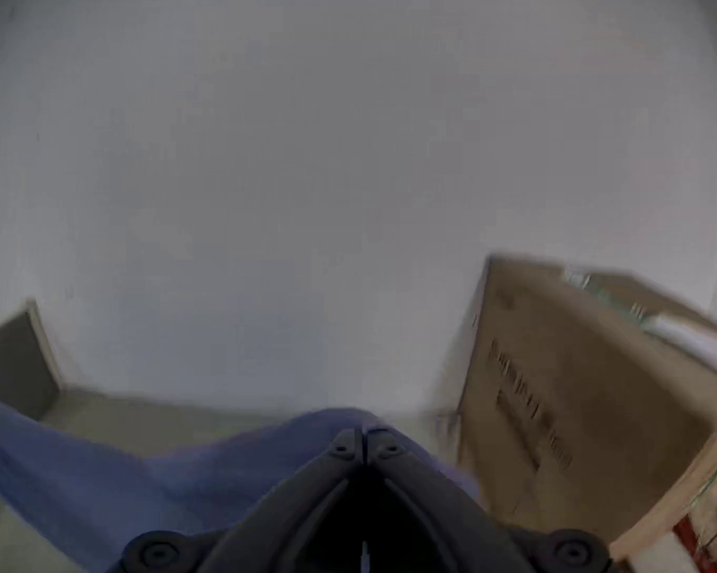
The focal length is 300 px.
please estimate depth for the surface at 426,119 22.9 in.
What depth would a depth sensor at the camera report for the surface at 147,353? 29.6 in.
Find the distance between the surface at 465,459 and the camera. 25.2 in.
Estimate, in the real 3D scene, the distance from the surface at 455,104 to the surface at 461,413. 32.4 in.
Can you tell how far the surface at 455,104 is from the camera? 22.4 in.
